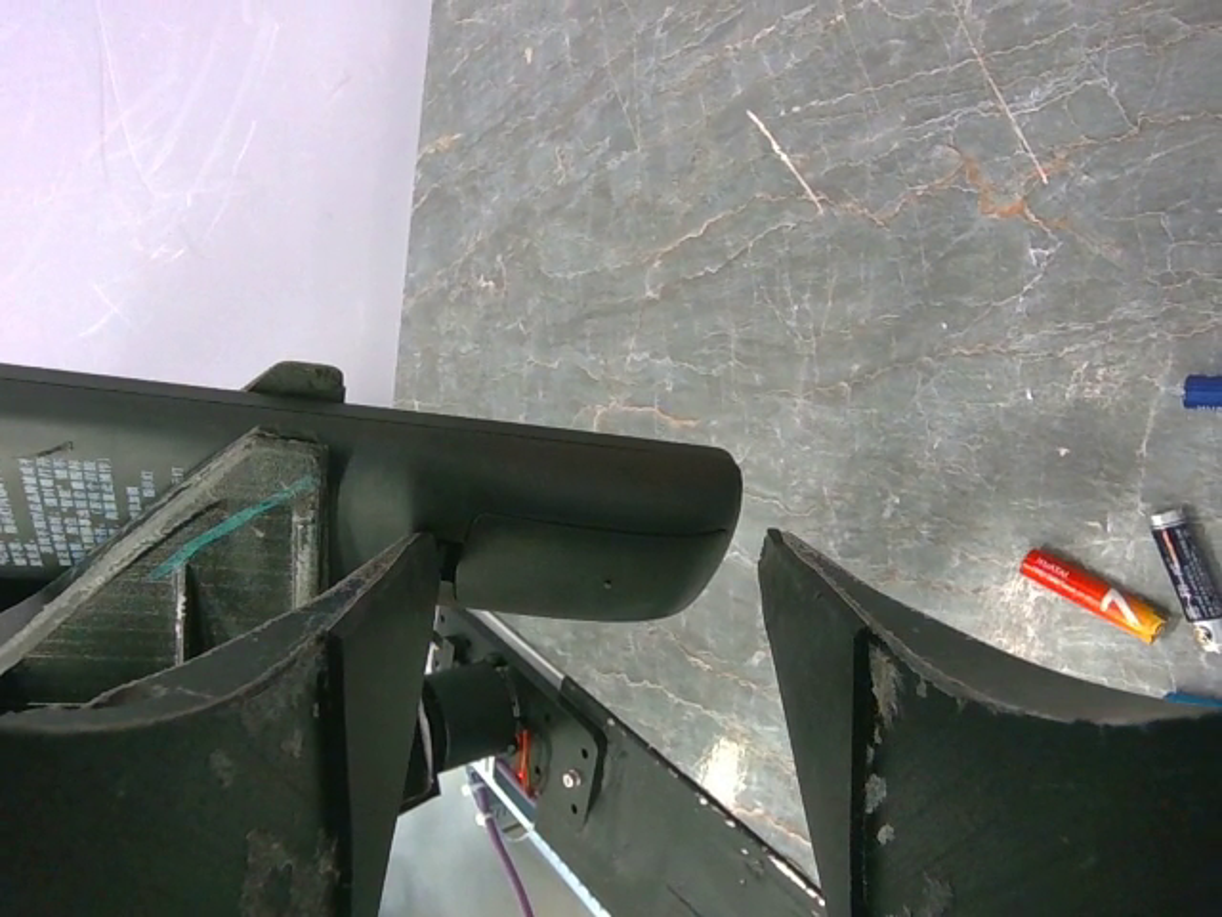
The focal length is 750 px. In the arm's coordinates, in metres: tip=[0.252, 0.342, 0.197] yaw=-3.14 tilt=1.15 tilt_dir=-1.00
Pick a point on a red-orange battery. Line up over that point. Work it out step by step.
Red-orange battery: pixel (1135, 616)
Going straight down, the gripper lands at: (618, 548)
Gap right in the image ≈ 0.047 m
Gap up in the image ≈ -0.032 m
Image right, in the arm's axes = (cos(yaw), sin(yaw)) = (cos(-3.14), sin(-3.14)) = (-1.000, -0.002)
Image up, in the arm's axes = (-sin(yaw), cos(yaw)) = (0.002, -1.000)
Move = gap right * image right + gap up * image up = 0.047 * (-1.000, -0.002) + (-0.032) * (0.002, -1.000) = (-0.047, 0.032) m
Goal = tip + move = (0.252, 0.342) + (-0.047, 0.032) = (0.205, 0.374) m
Length of the move = sqrt((-0.047)^2 + 0.032^2) = 0.057 m
Lined up before the move (within 0.02 m)? 0.057 >= 0.02, so no
